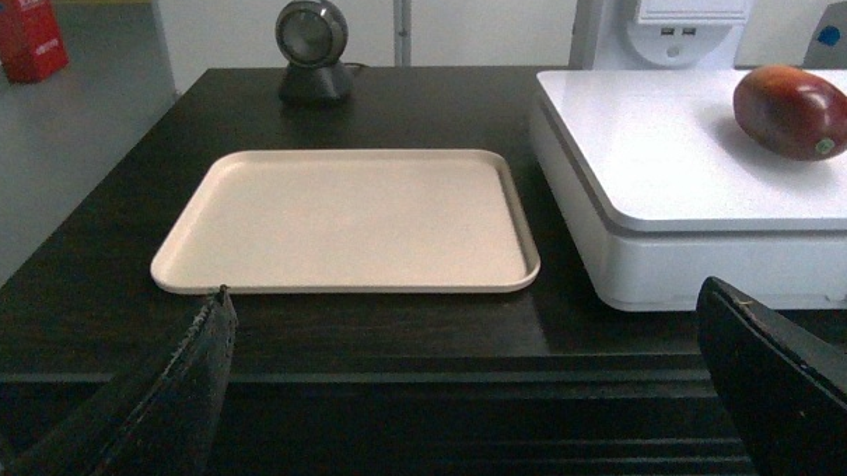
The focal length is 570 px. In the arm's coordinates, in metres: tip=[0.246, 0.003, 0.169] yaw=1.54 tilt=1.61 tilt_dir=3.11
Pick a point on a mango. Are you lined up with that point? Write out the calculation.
Mango: pixel (790, 111)
Going straight down, the gripper lands: below the image
Error right in the image ≈ 0.256 m
Error up in the image ≈ 0.287 m
Image right, in the arm's axes = (cos(yaw), sin(yaw)) = (cos(1.54), sin(1.54)) = (0.031, 1.000)
Image up, in the arm's axes = (-sin(yaw), cos(yaw)) = (-1.000, 0.031)
Move = error right × image right + error up × image up = 0.256 × (0.031, 1.000) + 0.287 × (-1.000, 0.031) = (-0.279, 0.265) m
Goal = tip + move = (0.246, 0.003) + (-0.279, 0.265) = (-0.033, 0.268) m
Length of the move = √((-0.279)² + 0.265²) = 0.385 m
Lined up (within 0.02 m)? 0.385 ≥ 0.02, so no
